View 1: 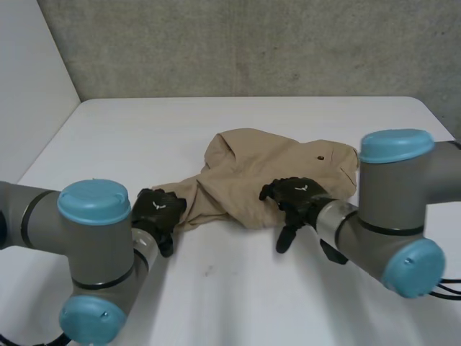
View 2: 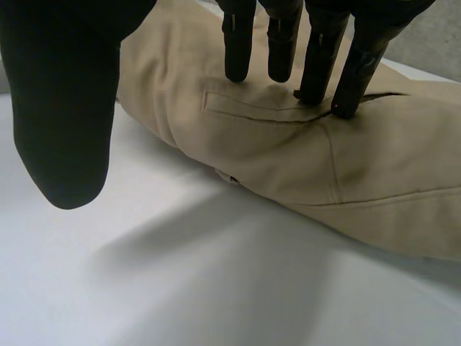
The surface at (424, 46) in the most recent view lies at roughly 21.2 inches from the camera.
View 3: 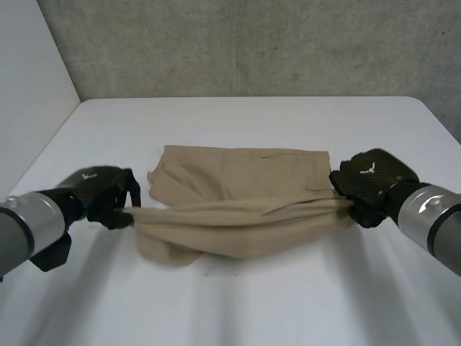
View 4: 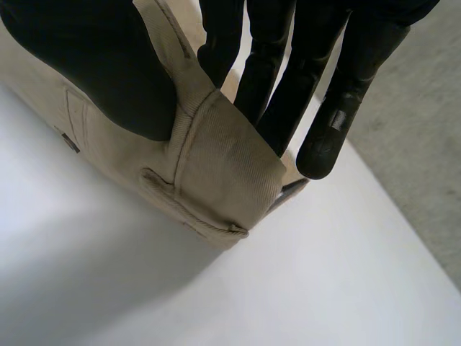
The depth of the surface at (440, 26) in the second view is 20.2 inches.
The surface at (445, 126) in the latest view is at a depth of 22.3 inches.
